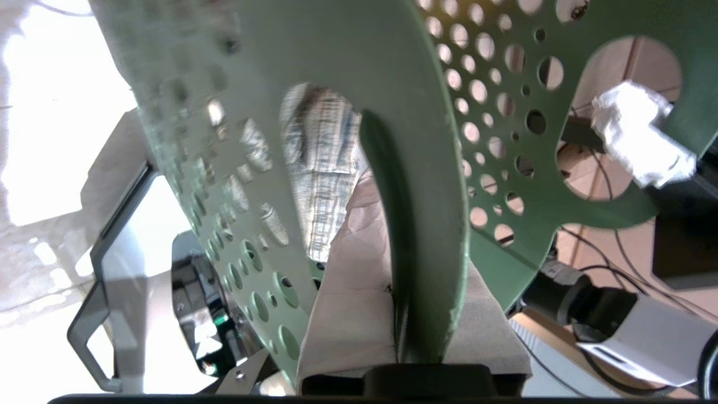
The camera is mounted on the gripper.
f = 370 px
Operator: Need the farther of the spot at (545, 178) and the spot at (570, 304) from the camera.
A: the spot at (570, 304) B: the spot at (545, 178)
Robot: A
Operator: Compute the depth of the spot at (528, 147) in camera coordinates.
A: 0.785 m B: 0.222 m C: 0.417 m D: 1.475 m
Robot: B
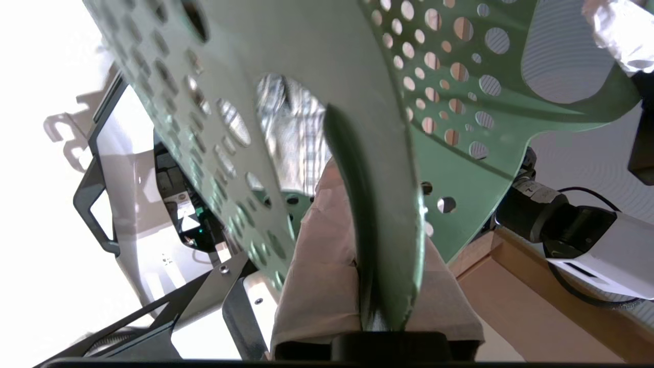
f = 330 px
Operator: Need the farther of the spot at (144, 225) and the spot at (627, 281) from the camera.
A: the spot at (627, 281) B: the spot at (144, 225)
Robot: B
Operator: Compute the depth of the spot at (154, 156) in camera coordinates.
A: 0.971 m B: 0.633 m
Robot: B
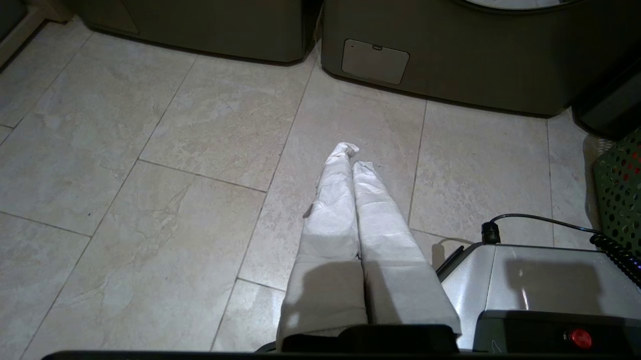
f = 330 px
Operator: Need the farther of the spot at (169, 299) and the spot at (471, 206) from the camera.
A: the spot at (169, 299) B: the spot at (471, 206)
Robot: B
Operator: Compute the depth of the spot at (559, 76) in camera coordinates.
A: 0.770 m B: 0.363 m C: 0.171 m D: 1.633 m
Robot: A
